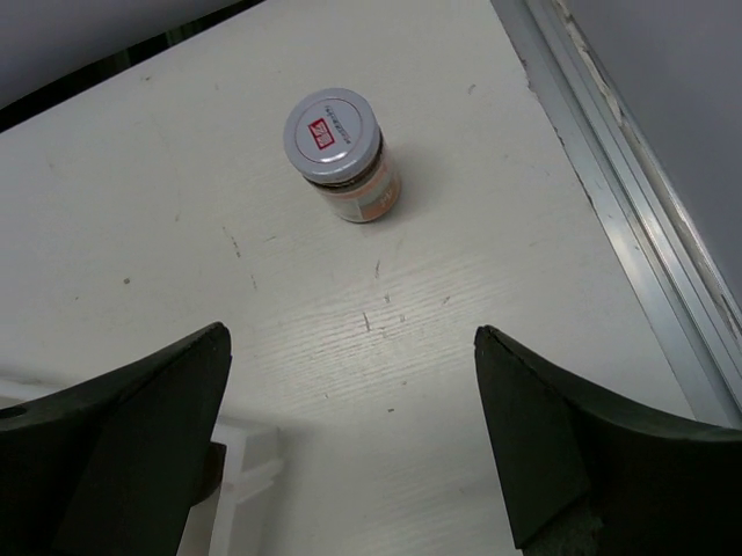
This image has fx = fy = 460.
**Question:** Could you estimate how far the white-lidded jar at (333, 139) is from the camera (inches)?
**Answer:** 11 inches

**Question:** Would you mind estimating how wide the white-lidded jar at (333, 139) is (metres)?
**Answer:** 0.06 metres

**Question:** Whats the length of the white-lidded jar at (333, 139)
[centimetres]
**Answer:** 10 centimetres

